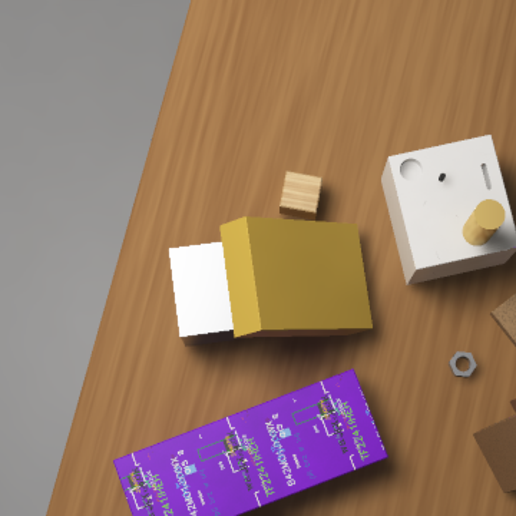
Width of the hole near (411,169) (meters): 0.02
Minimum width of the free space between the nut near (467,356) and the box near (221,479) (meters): 0.08
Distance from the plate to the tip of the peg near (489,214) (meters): 0.06
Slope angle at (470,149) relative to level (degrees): 0
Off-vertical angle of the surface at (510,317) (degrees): 90
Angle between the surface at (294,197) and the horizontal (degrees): 0
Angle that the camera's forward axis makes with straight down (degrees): 10
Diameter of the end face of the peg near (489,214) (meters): 0.02
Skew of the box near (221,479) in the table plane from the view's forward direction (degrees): 73
